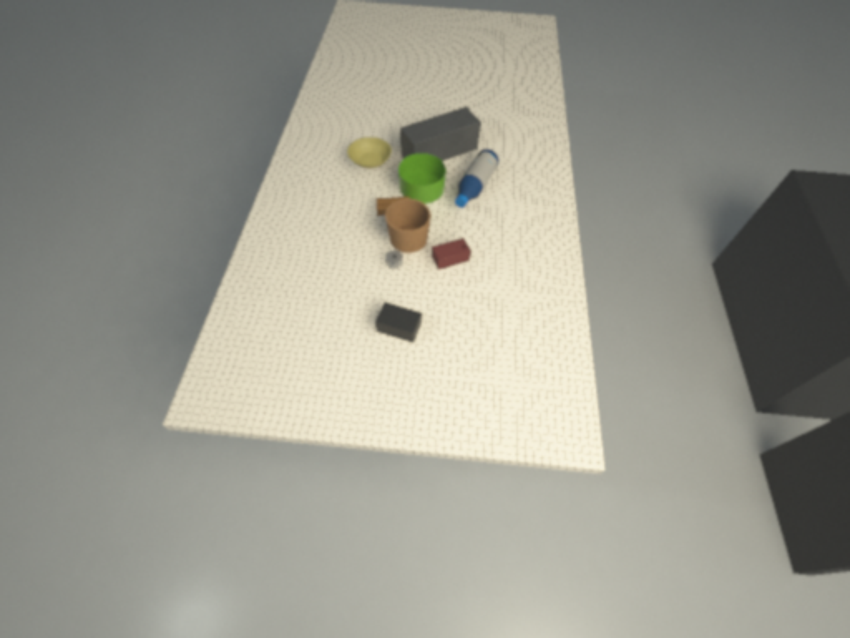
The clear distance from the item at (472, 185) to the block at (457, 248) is 4.3 in.
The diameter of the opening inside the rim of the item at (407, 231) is 3.7 in.
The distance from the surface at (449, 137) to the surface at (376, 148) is 8.0 in.
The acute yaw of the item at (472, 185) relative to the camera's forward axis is 24 degrees.
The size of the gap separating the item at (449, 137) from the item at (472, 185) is 2.0 in.
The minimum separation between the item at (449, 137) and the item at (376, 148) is 1.0 in.
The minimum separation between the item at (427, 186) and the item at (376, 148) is 2.2 in.
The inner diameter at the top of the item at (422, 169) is 4.6 in.
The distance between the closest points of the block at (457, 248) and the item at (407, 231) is 1.1 in.
